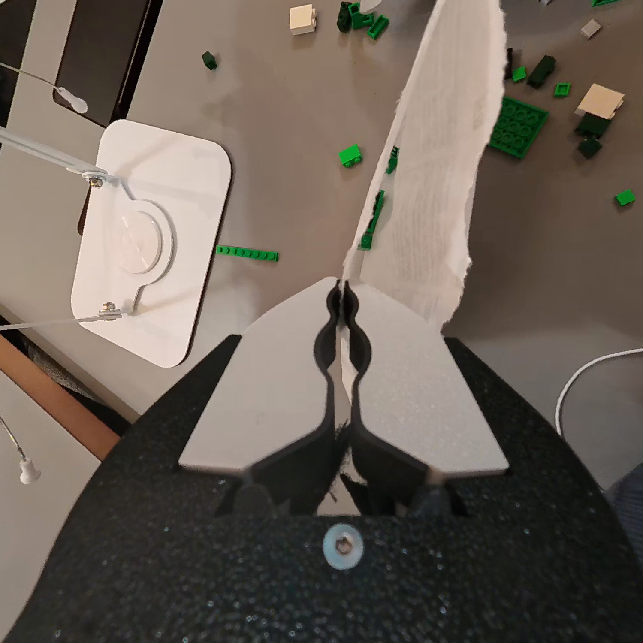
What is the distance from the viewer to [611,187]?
21.1 cm

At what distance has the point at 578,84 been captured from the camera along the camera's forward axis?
0.694 ft

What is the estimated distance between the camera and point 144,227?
0.348 m

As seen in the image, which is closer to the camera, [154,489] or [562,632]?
[562,632]

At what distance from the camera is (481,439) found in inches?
2.69

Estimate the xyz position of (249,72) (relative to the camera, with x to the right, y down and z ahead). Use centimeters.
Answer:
(-6.3, -22.2, 30.1)

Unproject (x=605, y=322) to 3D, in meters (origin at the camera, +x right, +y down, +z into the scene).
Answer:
(0.191, 0.000, 0.220)

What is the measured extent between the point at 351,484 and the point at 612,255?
259mm

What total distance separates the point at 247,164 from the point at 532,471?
0.319m

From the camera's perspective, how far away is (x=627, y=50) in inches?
7.87

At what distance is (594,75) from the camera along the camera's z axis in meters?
0.208

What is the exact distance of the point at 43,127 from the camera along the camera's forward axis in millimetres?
404

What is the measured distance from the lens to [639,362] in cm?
21.5

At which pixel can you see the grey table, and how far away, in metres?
(284, 125), 0.294 metres

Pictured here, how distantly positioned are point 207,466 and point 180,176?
337 millimetres

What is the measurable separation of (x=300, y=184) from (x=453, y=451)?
272 mm
